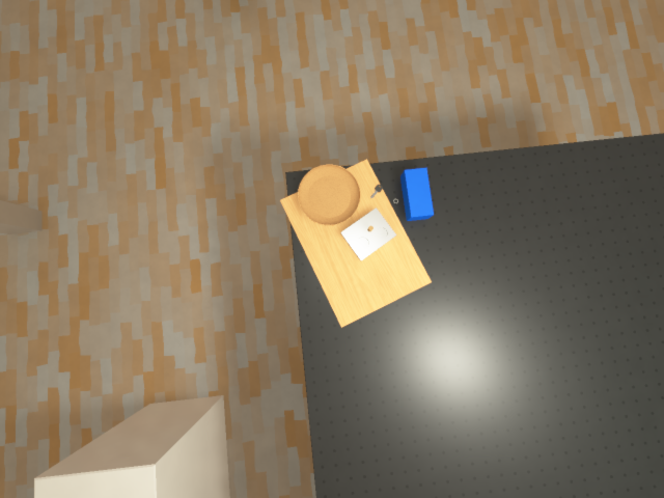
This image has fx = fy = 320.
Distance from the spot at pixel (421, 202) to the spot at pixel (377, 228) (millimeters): 133
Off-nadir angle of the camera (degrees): 7
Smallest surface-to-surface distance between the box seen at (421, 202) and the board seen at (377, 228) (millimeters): 50
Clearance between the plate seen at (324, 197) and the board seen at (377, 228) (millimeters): 17
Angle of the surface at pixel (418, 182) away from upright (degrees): 90
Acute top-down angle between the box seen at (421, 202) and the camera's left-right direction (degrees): 84
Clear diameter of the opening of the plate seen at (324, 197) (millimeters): 166
